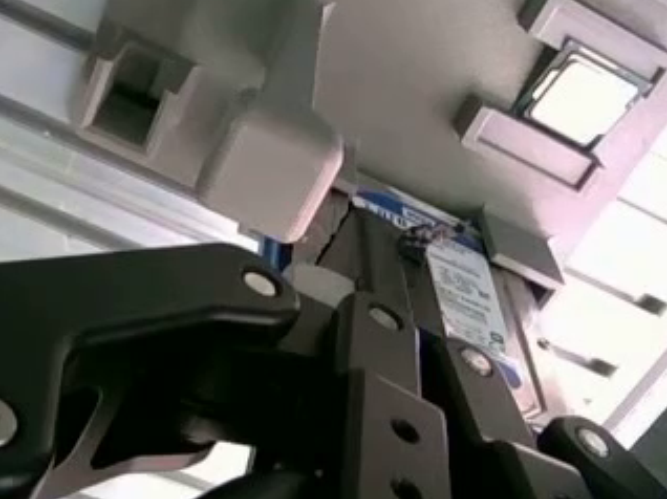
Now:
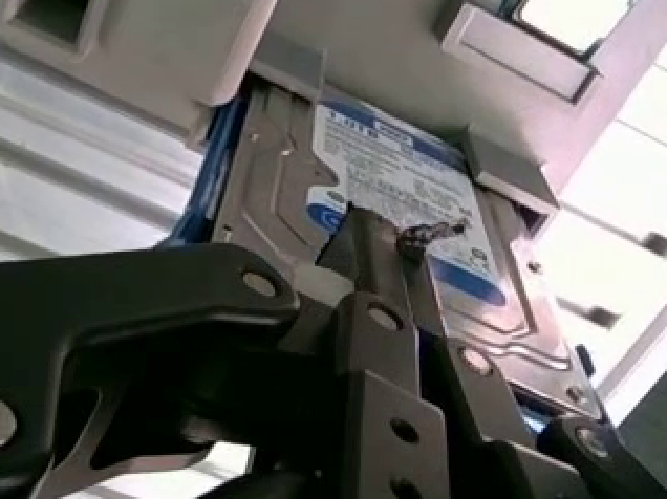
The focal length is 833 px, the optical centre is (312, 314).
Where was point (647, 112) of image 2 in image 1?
[643, 191]
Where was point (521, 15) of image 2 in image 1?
[531, 114]
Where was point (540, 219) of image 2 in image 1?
[547, 293]
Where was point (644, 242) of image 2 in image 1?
[640, 302]
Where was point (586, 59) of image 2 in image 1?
[588, 150]
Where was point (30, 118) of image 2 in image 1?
[92, 196]
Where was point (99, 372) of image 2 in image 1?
on the gripper
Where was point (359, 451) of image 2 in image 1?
on the gripper
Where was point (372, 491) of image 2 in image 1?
on the gripper
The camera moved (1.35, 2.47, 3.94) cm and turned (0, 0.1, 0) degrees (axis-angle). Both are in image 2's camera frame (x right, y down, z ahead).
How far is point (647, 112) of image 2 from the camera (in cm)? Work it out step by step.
Match in image 1: (643, 191)
Lens distortion: small
Corrected for the turn = (643, 191) rotated by (0, -0.1, 0) degrees = (641, 191)
Disparity in y = 191 - 112 = 79 px
Pixels from centre = 191 - 314 = -123 px
Depth = (focal length * move down - pixels from centre * move ahead) / disparity = (833 * 2.47 - (-123) * 3.94) / 79 = (2057.51 - (-484.62)) / 79 = 2542.13 / 79 = 32.2 cm
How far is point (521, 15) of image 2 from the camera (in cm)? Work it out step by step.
Match in image 1: (531, 114)
Lens distortion: small
Corrected for the turn = (531, 114) rotated by (0, -0.1, 0) degrees = (529, 114)
Disparity in y = 114 - 15 = 99 px
Pixels from centre = 114 - 314 = -200 px
Depth = (focal length * move down - pixels from centre * move ahead) / disparity = (833 * 2.47 - (-200) * 3.94) / 99 = (2057.51 - (-788)) / 99 = 2845.51 / 99 = 28.7 cm
